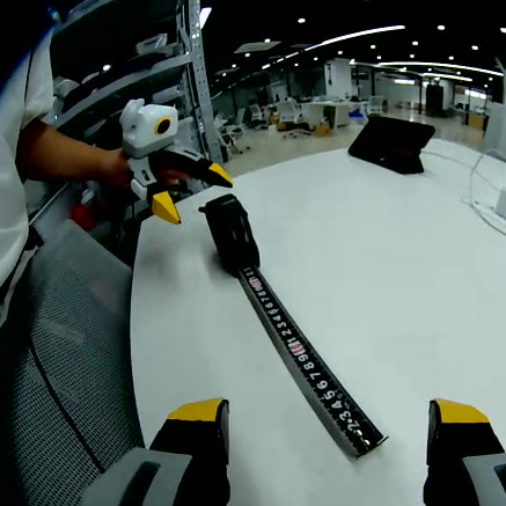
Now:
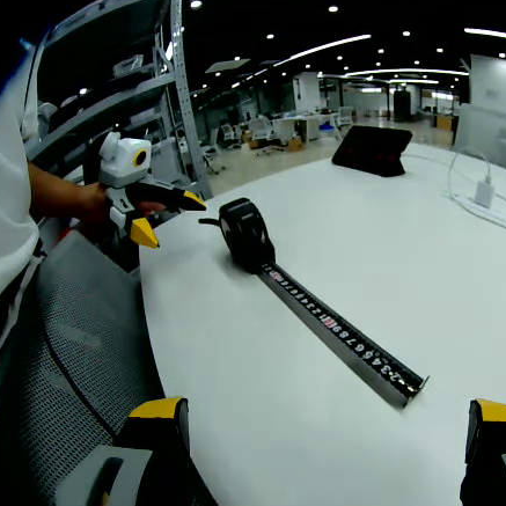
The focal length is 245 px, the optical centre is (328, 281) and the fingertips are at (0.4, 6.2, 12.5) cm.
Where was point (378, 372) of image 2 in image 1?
[334, 418]
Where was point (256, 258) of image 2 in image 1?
[238, 262]
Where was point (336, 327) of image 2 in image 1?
[303, 355]
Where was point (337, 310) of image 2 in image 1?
[307, 335]
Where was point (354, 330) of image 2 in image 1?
[321, 363]
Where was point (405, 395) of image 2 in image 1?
[359, 449]
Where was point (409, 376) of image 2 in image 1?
[369, 428]
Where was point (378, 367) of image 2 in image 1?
[337, 412]
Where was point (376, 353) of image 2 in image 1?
[339, 395]
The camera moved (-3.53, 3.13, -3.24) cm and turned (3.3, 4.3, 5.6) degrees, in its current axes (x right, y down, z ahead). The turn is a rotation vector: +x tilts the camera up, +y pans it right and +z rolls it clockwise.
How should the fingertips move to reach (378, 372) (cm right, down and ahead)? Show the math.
Same point in image 1: (334, 418)
Lens distortion: too large to triangulate
Depth by eye ≈ 17.9 cm
Right of the camera ≈ 3.8 cm
Down from the camera ≈ 7.0 cm
From the fingertips = (right, down, depth) - fingertips = (3.8, 7.0, 17.9) - (0.4, 6.2, 12.5) = (3.4, 0.8, 5.4) cm
Between the fingers? no
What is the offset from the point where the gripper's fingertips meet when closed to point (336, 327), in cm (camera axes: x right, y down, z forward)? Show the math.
Same point in image 1: (303, 355)
Lens distortion: small
Corrected for the turn = (303, 355) rotated by (-3.3, -4.3, -5.6) degrees = (292, 375)
Parallax in y = 375 - 327 = 48 px
Pixels from centre = 375 - 281 = 94 px
Depth = (focal length · move down - pixels from centre · move ahead) / parallax = (245 · 3.13 - 94 · (-3.24)) / 48 = (766.85 - (-304.56)) / 48 = 1071.41 / 48 = 22.3 cm
Right of the camera = (x - centre x) · depth / focal length = (336 - 328) · 22.3 / 245 = 0.7 cm
Down from the camera = (y - centre y) · depth / focal length = (327 - 281) · 22.3 / 245 = 4.2 cm
From the fingertips = (right, down, depth) - fingertips = (0.7, 4.2, 22.3) - (0.4, 6.2, 12.5) = (0.3, -2.0, 9.8) cm
Between the fingers? no
